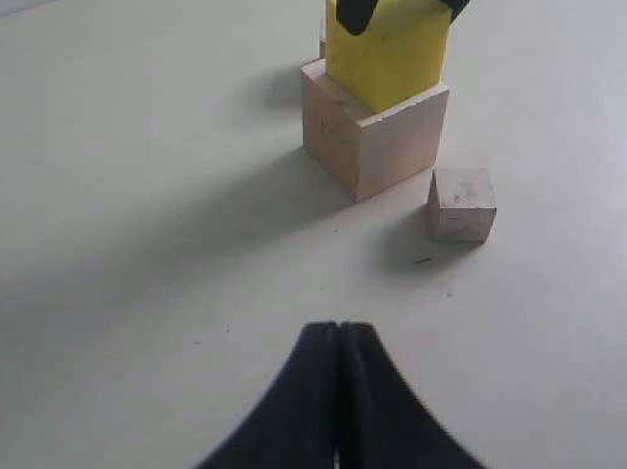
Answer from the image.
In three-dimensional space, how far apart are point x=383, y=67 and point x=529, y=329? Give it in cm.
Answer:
around 19.7 centimetres
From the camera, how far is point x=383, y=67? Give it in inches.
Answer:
around 15.2 inches
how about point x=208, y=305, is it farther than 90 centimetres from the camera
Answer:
no
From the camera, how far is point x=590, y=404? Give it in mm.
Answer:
around 368 millimetres
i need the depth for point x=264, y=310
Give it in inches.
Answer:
around 16.2 inches
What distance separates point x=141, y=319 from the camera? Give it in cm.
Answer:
around 41.0 centimetres
